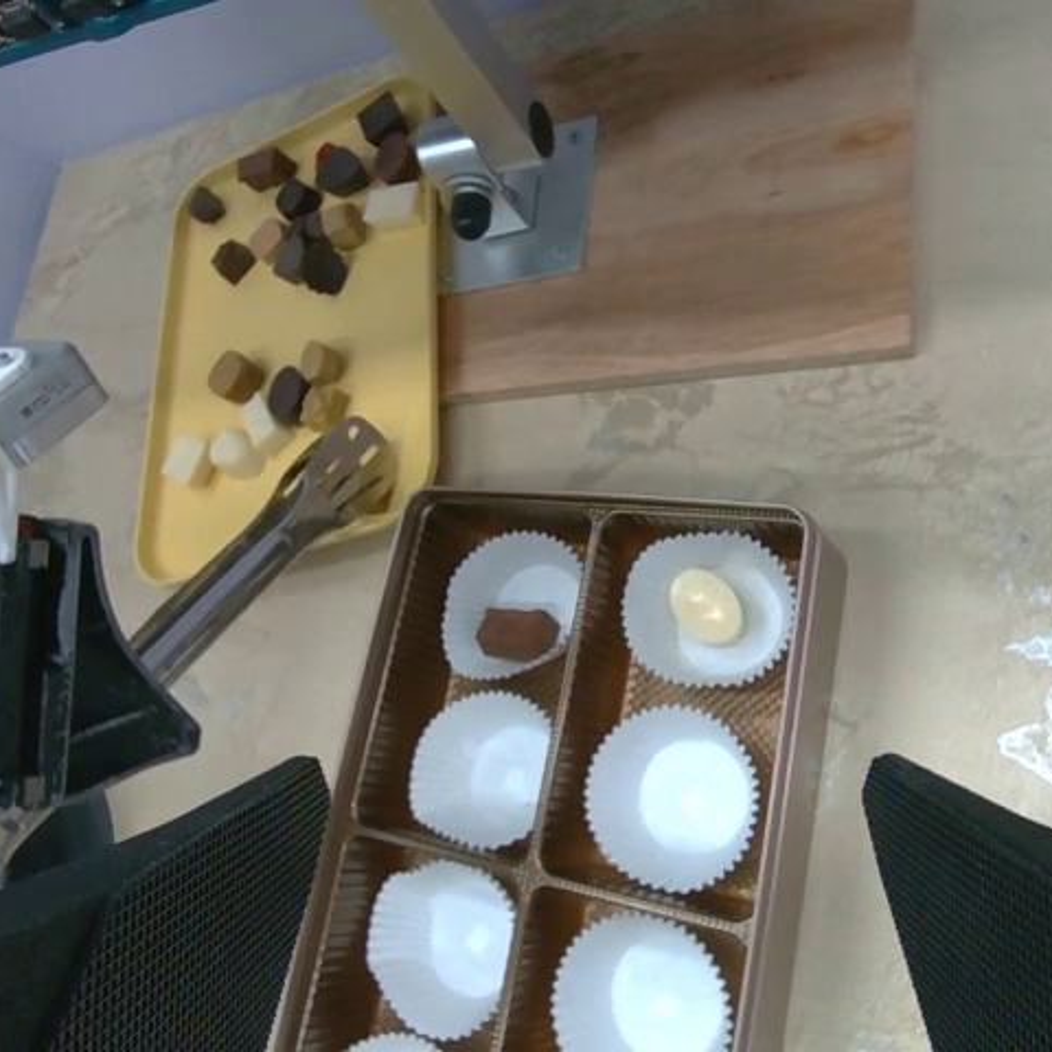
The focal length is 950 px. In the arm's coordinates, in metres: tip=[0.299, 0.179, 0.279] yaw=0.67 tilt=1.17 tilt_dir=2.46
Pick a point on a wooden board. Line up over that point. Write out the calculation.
Wooden board: pixel (746, 279)
Going straight down, the gripper lands at: (908, 854)
Offset right in the picture ≈ -0.040 m
Offset up in the picture ≈ 0.268 m
Picture right, in the arm's axes = (cos(yaw), sin(yaw)) = (cos(0.67), sin(0.67)) = (0.784, 0.621)
Picture up, in the arm's axes = (-sin(yaw), cos(yaw)) = (-0.621, 0.784)
Move = offset right × picture right + offset up × picture up = -0.040 × (0.784, 0.621) + 0.268 × (-0.621, 0.784) = (-0.198, 0.185) m
New position = tip + move = (0.299, 0.179) + (-0.198, 0.185) = (0.101, 0.364) m
Distance to move = √((-0.198)² + 0.185²) = 0.271 m
Lined up before the move (within 0.02 m)? 0.271 ≥ 0.02, so no
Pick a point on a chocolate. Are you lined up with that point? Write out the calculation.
Chocolate: pixel (520, 634)
Going straight down, the gripper lands at: (908, 854)
Offset right in the picture ≈ -0.161 m
Offset up in the picture ≈ 0.103 m
Picture right, in the arm's axes = (cos(yaw), sin(yaw)) = (cos(0.67), sin(0.67)) = (0.784, 0.621)
Picture up, in the arm's axes = (-sin(yaw), cos(yaw)) = (-0.621, 0.784)
Move = offset right × picture right + offset up × picture up = -0.161 × (0.784, 0.621) + 0.103 × (-0.621, 0.784) = (-0.190, -0.019) m
New position = tip + move = (0.299, 0.179) + (-0.190, -0.019) = (0.109, 0.160) m
Distance to move = √((-0.190)² + (-0.019)²) = 0.191 m
Lined up (within 0.02 m)? 0.191 ≥ 0.02, so no
